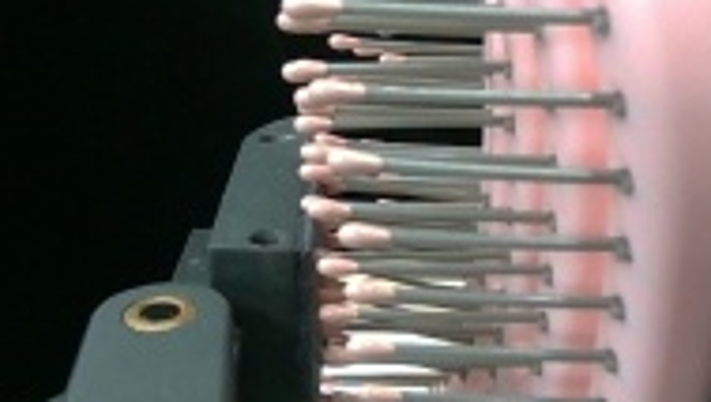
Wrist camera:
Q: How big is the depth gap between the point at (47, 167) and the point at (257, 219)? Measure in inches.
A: 43.4 inches.
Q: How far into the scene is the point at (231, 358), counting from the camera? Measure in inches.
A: 2.8 inches.
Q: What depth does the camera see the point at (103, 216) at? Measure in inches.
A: 49.2 inches.
